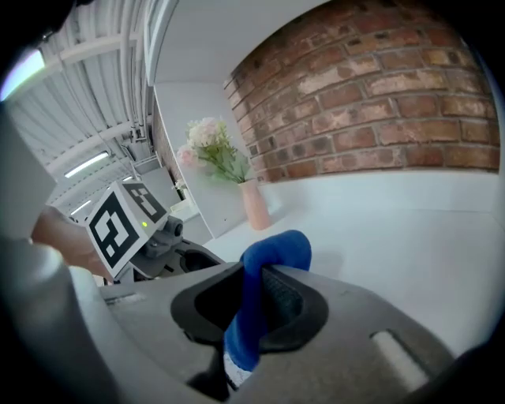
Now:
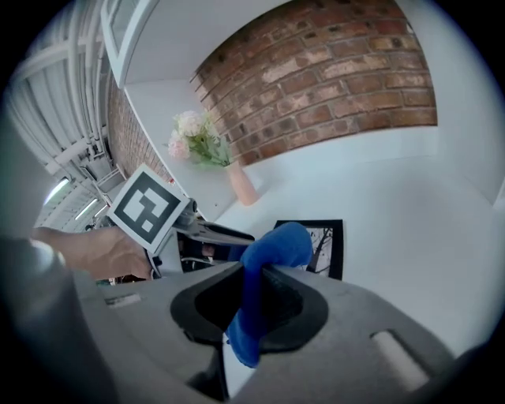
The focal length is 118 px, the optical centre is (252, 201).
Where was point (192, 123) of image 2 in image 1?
[202, 133]
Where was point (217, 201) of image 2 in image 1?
[226, 216]
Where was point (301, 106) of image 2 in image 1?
[340, 125]
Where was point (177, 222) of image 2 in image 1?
[144, 252]
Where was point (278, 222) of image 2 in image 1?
hidden
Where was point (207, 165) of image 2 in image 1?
[219, 179]
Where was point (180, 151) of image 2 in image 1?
[186, 162]
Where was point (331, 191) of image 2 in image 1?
[358, 243]
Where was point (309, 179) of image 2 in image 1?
[335, 217]
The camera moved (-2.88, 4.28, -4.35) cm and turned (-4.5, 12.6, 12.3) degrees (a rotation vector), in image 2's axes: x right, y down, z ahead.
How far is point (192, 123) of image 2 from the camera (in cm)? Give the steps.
Same point in image 1: (202, 133)
Lens distortion: too large to triangulate
Depth by eye ≈ 18.5 cm
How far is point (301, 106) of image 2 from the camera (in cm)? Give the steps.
Same point in image 1: (340, 125)
Lens distortion: too large to triangulate
Depth by eye ≈ 30.3 cm
